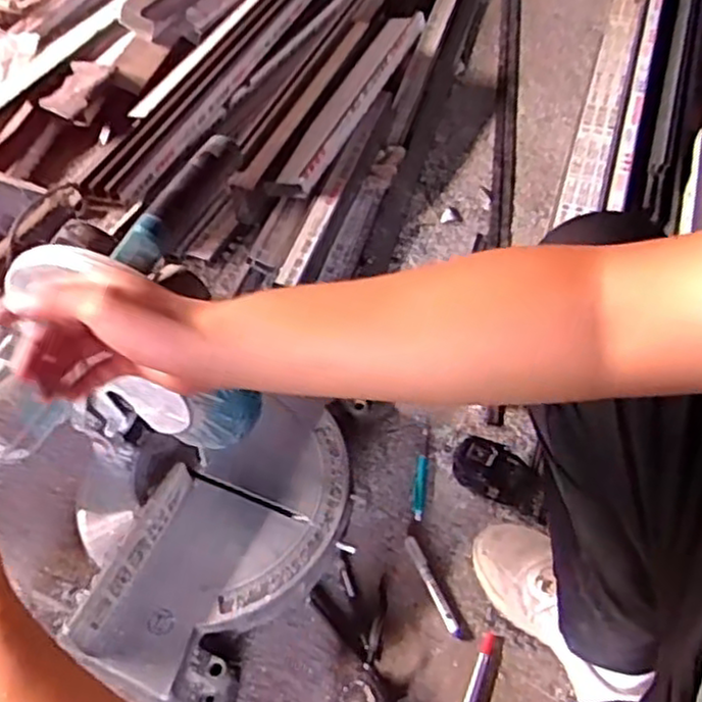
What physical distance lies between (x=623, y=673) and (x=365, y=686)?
0.268 m

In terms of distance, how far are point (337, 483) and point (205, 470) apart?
164 mm

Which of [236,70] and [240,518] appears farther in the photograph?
[236,70]

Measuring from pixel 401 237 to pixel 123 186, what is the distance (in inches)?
18.51

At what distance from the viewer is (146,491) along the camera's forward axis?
2.867ft

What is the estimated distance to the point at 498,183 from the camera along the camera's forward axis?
135.3cm

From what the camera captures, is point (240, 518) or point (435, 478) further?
point (435, 478)

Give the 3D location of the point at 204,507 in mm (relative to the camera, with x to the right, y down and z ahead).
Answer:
(-176, 188, 875)

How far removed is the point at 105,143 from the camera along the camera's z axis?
1424 millimetres

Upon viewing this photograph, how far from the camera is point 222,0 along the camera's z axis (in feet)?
5.288

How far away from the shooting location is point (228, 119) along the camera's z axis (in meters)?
1.400

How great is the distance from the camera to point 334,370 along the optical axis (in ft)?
1.507

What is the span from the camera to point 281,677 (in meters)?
0.832

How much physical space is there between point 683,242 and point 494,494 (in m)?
0.599

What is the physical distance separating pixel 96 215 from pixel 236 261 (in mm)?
247

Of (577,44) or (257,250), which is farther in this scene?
(577,44)

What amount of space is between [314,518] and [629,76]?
114.3cm

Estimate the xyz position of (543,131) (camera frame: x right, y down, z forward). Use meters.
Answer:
(0.383, -0.438, 1.451)

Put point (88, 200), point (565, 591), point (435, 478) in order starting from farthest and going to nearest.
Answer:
1. point (88, 200)
2. point (435, 478)
3. point (565, 591)

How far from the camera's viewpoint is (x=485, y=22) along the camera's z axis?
1684mm

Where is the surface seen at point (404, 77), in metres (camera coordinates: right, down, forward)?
(0.110, -0.562, 1.494)

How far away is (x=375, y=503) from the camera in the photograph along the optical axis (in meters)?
0.954

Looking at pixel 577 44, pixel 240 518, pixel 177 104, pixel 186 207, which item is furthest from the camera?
pixel 577 44
